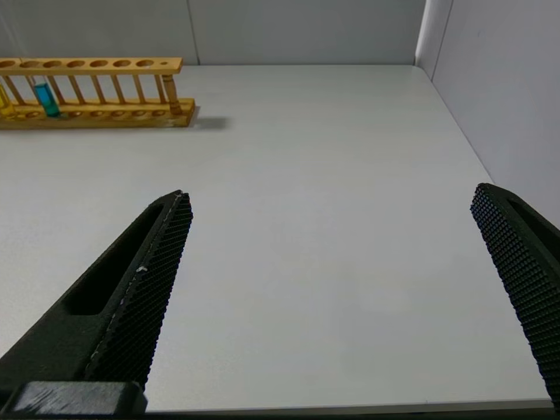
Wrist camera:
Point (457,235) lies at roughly 40.0 centimeters from the camera.
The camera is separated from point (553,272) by 8.3 centimeters.
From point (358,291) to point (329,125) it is 32.5 centimeters.
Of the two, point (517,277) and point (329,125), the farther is point (329,125).
